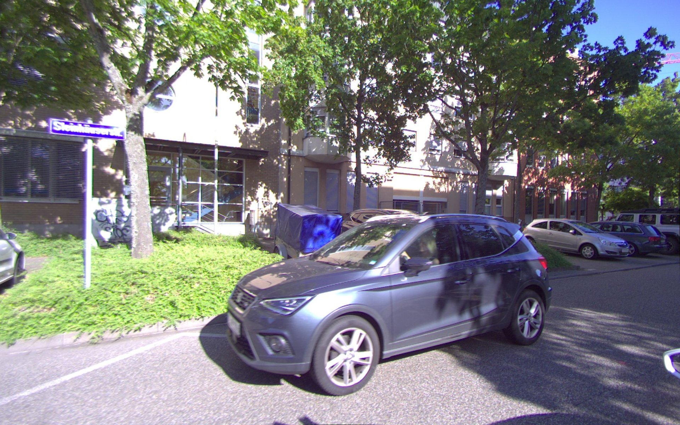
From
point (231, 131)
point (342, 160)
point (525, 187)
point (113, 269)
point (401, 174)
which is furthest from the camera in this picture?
point (525, 187)

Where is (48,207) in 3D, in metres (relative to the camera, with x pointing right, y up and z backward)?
(-11.63, 0.28, -13.78)

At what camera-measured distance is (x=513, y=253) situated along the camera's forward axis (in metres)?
4.30

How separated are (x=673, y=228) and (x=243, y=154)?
2030 cm

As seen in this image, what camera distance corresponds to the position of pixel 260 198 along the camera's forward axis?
59.2 ft

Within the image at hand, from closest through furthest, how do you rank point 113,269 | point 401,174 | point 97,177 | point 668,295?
point 113,269 < point 668,295 < point 97,177 < point 401,174

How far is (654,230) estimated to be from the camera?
1460 cm

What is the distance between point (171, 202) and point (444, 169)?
17588 mm

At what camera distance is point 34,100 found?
9.63m

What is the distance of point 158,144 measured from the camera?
1485 centimetres

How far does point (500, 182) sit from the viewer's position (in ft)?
91.8

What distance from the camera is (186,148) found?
1631 centimetres

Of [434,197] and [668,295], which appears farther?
[434,197]

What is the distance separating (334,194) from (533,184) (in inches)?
767

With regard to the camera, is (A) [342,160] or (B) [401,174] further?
(B) [401,174]

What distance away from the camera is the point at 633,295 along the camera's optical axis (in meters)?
6.78

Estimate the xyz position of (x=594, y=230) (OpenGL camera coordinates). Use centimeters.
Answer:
(986, -60, -1368)

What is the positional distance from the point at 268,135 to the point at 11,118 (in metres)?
10.0

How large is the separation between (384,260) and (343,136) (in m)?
11.5

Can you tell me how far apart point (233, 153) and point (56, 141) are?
22.6 ft

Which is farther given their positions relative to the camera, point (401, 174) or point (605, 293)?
point (401, 174)

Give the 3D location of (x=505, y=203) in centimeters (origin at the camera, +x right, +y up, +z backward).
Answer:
(1316, 87, -2815)

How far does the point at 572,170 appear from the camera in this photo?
98.4 ft
